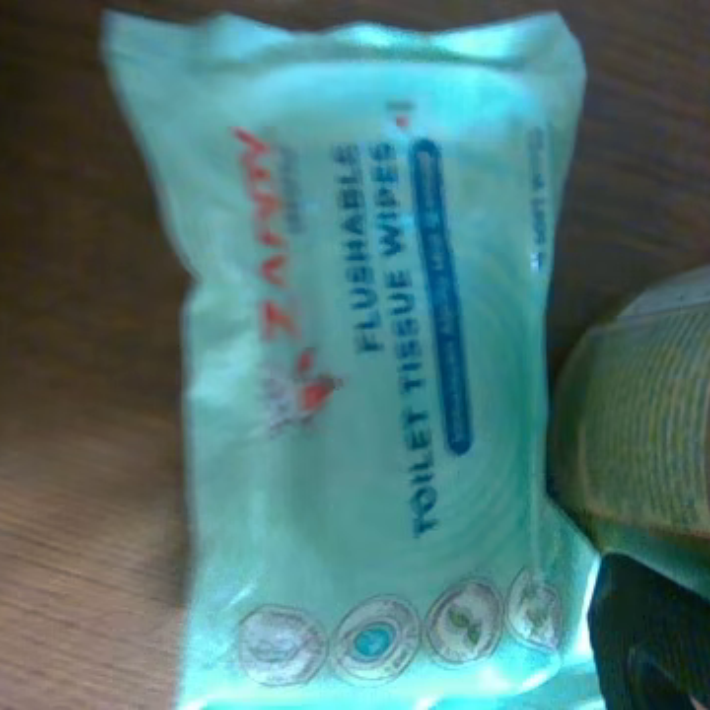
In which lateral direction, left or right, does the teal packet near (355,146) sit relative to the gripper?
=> right
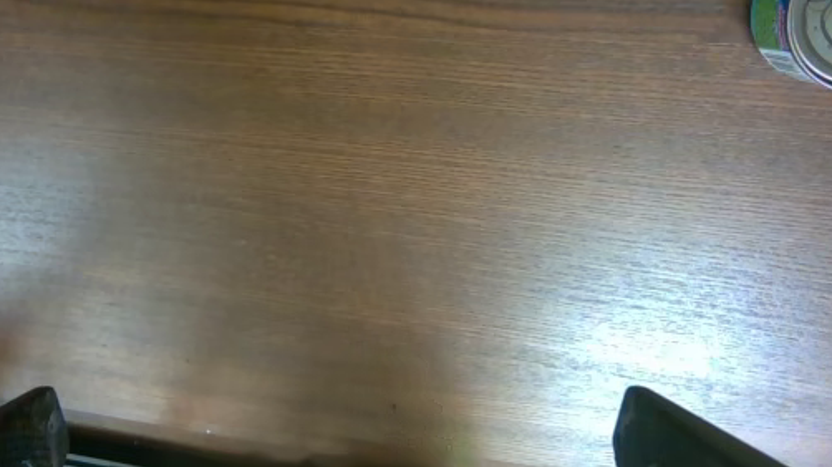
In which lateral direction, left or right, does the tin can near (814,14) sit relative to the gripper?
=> right
